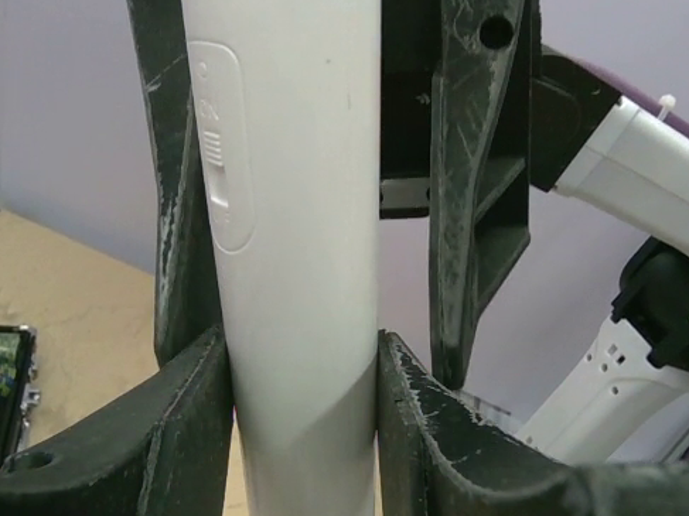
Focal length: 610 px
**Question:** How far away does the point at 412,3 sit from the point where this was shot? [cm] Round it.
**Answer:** 15 cm

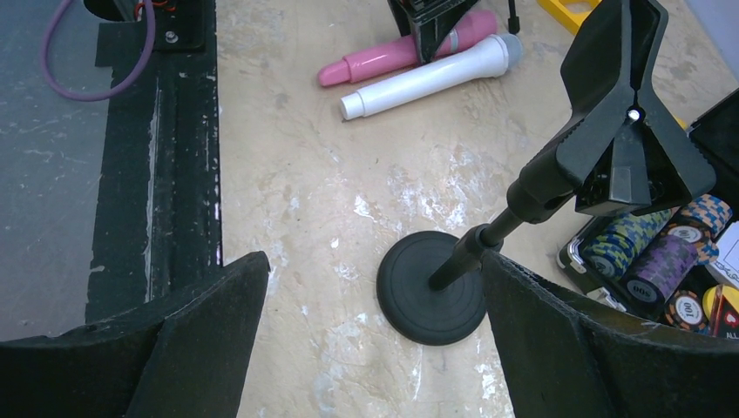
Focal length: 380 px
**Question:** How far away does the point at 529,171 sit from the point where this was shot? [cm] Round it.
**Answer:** 13 cm

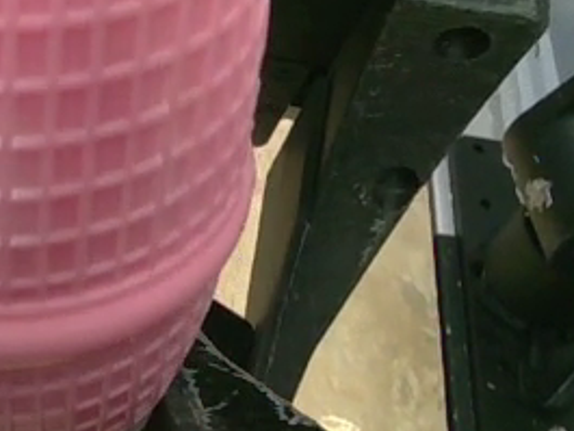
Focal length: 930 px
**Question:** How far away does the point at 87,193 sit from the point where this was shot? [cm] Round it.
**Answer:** 6 cm

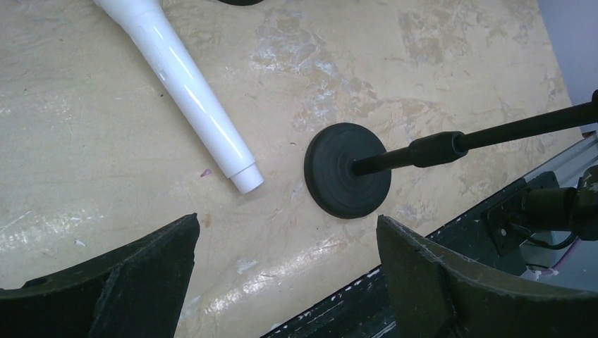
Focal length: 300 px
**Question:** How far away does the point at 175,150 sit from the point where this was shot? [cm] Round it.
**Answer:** 28 cm

